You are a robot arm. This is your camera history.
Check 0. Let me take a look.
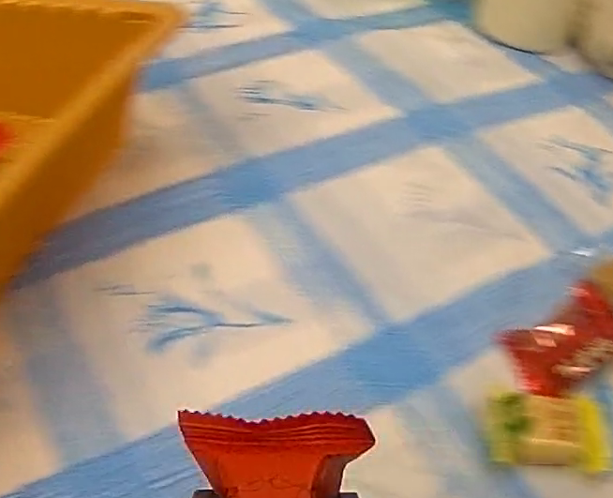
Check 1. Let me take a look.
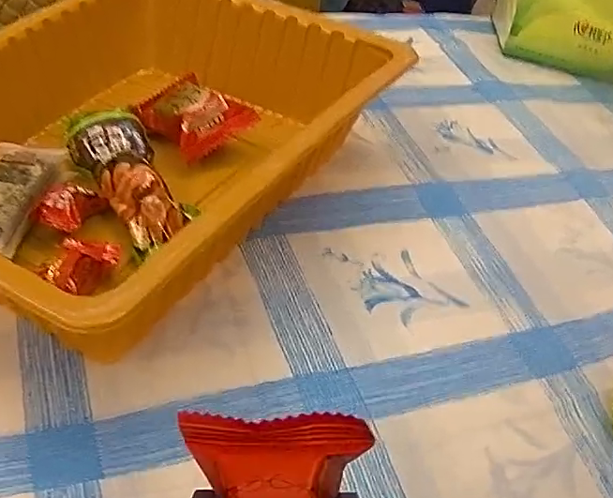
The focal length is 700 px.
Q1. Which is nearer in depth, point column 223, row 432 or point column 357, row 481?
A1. point column 223, row 432

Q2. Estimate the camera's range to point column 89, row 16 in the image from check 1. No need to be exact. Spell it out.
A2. forty-two centimetres

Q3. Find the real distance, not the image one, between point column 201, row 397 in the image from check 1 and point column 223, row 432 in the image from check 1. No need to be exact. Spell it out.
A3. thirteen centimetres

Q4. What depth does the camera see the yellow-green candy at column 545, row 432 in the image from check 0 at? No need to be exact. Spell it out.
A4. twenty-two centimetres

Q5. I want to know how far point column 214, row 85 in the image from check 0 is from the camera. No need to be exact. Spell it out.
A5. thirty-eight centimetres

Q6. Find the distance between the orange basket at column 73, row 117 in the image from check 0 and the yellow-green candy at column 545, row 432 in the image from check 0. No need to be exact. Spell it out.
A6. twenty centimetres

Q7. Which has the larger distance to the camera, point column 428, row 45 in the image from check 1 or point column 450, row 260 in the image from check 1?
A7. point column 428, row 45 in the image from check 1

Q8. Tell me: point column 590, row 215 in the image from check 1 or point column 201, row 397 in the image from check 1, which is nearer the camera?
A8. point column 201, row 397 in the image from check 1

